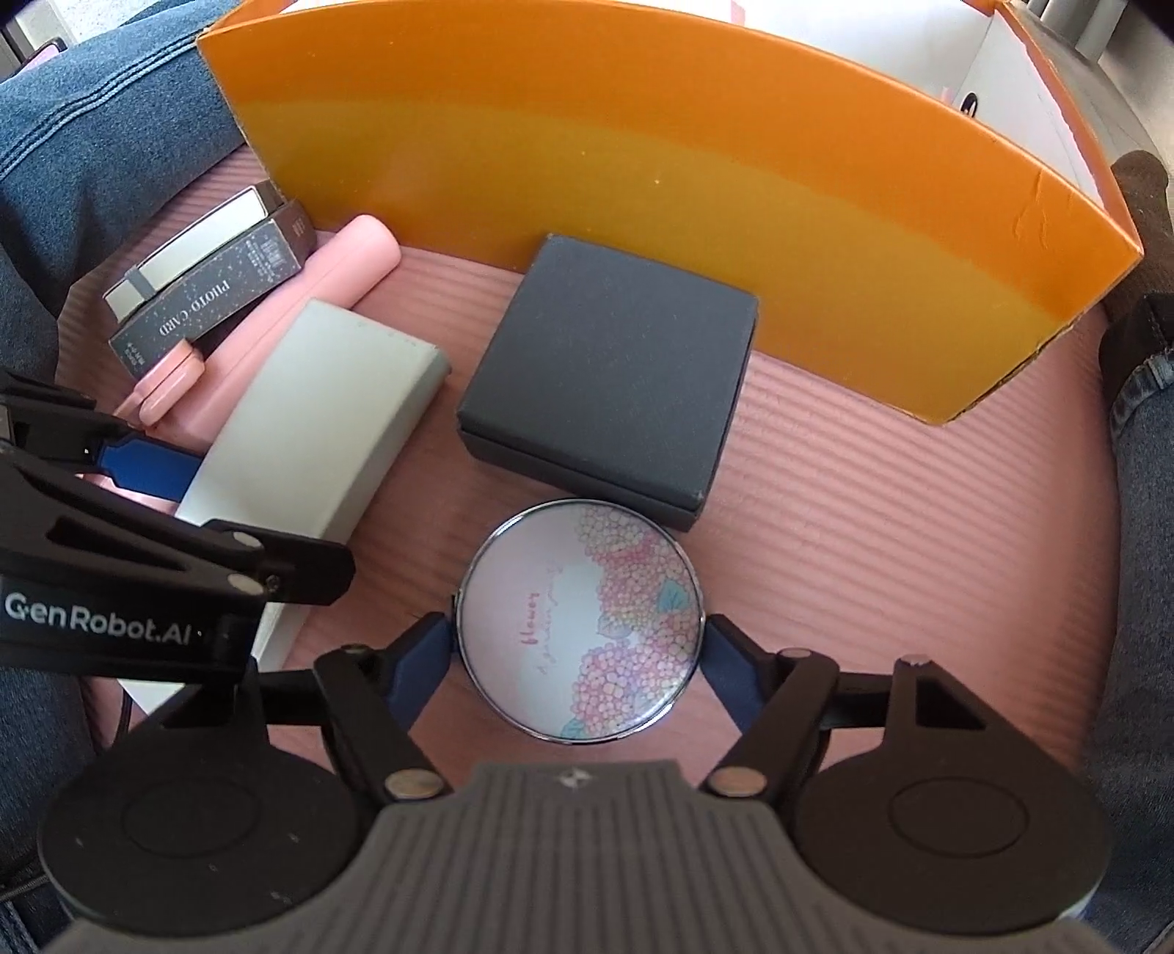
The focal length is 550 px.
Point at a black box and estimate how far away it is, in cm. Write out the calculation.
Location: (605, 385)
Edges: (495, 335), (731, 417)
Apparent size = sqrt((731 - 495)**2 + (417 - 335)**2) = 250 px
Physical size ~ 7.1 cm
Distance = focal length * physical size / apparent size = 550 * 7.1 / 250 = 15.6 cm
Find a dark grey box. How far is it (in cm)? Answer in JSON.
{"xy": [271, 253], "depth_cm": 16.1}
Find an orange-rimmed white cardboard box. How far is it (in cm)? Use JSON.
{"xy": [797, 153], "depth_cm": 10.7}
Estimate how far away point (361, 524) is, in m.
0.174
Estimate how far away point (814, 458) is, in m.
0.177
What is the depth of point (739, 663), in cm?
10.6
